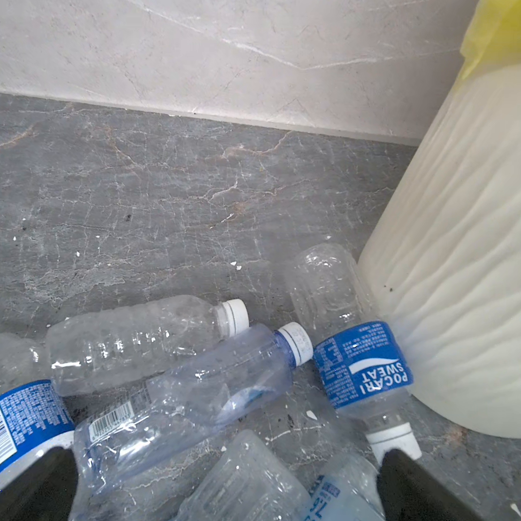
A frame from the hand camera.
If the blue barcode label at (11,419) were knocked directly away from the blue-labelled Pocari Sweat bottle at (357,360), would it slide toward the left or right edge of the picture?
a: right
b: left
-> b
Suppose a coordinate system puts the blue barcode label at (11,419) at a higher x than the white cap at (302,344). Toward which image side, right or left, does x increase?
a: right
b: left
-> b
